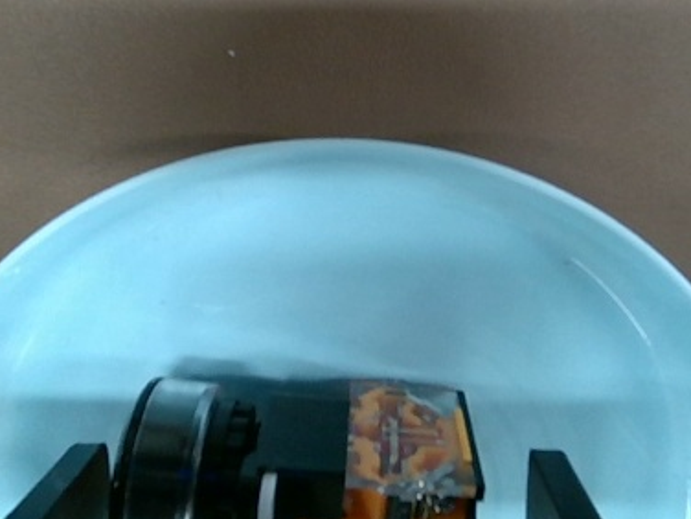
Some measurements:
In this image, the depth of the point at x=278, y=120 is roughly 141 millimeters.
The image puts the switch seen at x=313, y=490 at a depth of 129 millimeters.
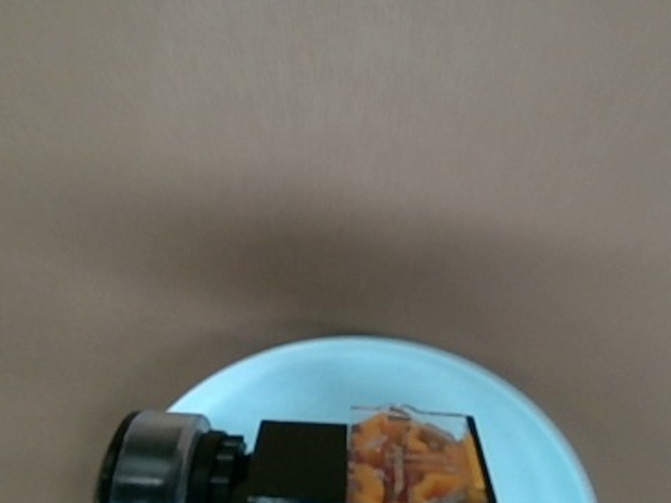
In this image, the depth of the point at x=353, y=452 is roughly 127 millimeters.
The image puts the point at x=515, y=11 at a depth of 246 millimeters.
